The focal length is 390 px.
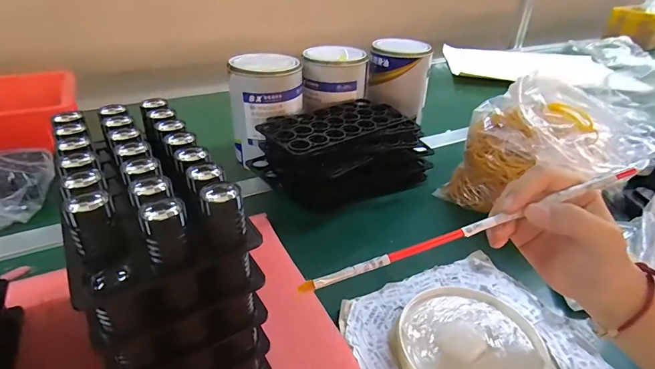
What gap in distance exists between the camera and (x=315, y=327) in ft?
1.11

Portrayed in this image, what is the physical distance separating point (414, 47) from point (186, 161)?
53.1cm

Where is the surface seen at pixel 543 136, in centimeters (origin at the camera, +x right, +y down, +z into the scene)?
(24.2, -5.4, 43.2)

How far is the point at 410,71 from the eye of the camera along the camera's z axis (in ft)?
2.15

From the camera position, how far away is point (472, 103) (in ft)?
3.20

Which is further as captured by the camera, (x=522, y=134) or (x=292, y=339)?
(x=522, y=134)

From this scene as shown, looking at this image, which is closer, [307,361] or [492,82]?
[307,361]

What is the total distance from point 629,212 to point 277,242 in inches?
18.51

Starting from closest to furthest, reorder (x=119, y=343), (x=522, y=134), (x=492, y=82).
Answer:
1. (x=119, y=343)
2. (x=522, y=134)
3. (x=492, y=82)

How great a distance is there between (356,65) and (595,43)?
1.18 metres

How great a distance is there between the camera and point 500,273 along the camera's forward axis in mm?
411

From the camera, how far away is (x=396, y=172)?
0.55 m

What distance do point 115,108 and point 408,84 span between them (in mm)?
486

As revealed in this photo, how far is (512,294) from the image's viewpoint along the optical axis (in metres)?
0.39

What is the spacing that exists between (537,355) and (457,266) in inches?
4.67

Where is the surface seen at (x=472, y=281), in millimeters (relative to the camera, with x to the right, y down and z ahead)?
(151, 101, 405)

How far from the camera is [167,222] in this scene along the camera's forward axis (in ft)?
0.68

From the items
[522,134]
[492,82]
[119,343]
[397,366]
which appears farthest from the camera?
[492,82]

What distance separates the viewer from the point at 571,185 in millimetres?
268

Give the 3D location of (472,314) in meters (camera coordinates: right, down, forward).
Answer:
(0.132, 0.119, 0.353)

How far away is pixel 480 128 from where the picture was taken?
1.613 ft

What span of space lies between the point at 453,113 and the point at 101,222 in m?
0.93
